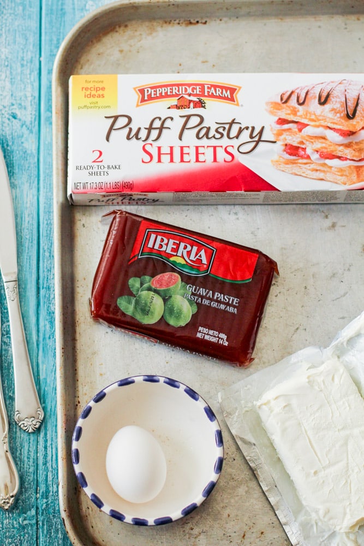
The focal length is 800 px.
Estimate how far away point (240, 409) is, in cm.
62.3
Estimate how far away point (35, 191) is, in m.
0.698
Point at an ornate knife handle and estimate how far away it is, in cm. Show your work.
Position in the image: (22, 367)
Edge pixels: (10, 280), (31, 431)
Apparent size = sqrt((31 - 10)^2 + (431 - 280)^2) = 152 px
Actual size ≈ 12.4 cm
Distance from the camera = focal length * actual size / apparent size = 800 * 12.4 / 152 = 65.3 cm
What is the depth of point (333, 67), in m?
0.688
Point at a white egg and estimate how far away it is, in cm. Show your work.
Position in the image: (136, 464)
Edge pixels: (127, 425), (143, 502)
Apparent size = sqrt((143 - 127)^2 + (502 - 425)^2) = 79 px
Actual size ≈ 5.6 cm
Distance from the camera = focal length * actual size / apparent size = 800 * 5.6 / 79 = 56.7 cm
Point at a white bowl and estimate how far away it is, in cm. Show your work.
Position in the image: (174, 439)
Edge pixels: (79, 416), (219, 474)
Apparent size = sqrt((219 - 79)^2 + (474 - 416)^2) = 152 px
Actual size ≈ 11.3 cm
Distance from the camera = focal length * actual size / apparent size = 800 * 11.3 / 152 = 59.5 cm
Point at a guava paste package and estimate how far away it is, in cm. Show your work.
Position in the image: (182, 288)
Edge pixels: (100, 260), (260, 315)
Apparent size = sqrt((260 - 100)^2 + (315 - 260)^2) = 169 px
Actual size ≈ 13.4 cm
Distance from the camera = focal length * actual size / apparent size = 800 * 13.4 / 169 = 63.4 cm
